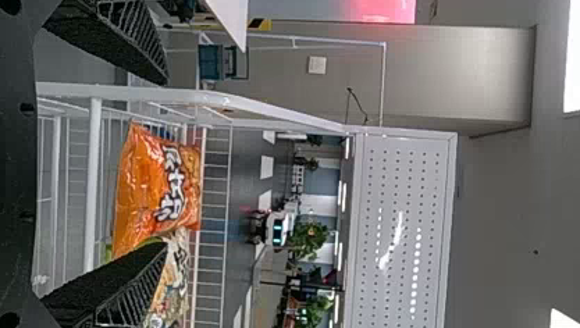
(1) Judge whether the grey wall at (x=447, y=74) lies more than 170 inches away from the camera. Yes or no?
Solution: no
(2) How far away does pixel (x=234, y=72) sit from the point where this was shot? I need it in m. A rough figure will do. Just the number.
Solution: 1.89
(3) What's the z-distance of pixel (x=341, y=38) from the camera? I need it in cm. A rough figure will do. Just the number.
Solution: 221
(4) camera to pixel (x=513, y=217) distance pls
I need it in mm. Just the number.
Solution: 2208
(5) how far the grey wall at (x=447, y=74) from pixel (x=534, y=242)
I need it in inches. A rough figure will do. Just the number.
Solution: 50
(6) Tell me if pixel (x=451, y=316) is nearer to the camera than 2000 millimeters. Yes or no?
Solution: no
